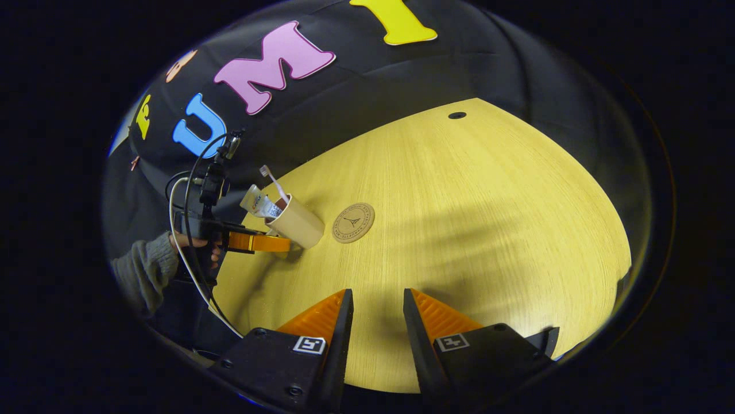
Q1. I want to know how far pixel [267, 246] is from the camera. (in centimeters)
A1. about 28.2 centimeters

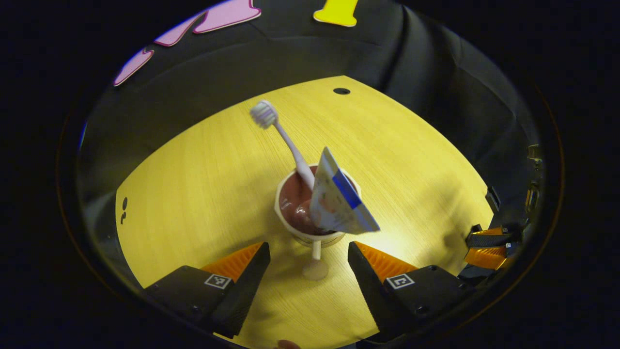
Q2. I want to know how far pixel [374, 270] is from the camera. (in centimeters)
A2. about 8.1 centimeters

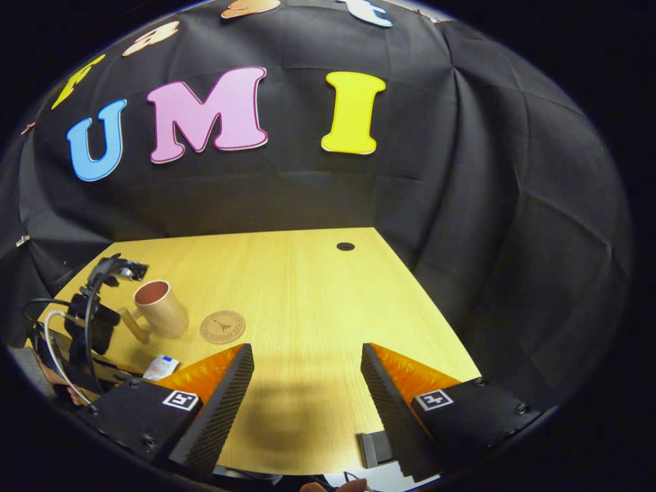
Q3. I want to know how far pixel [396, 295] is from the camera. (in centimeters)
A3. about 41.2 centimeters

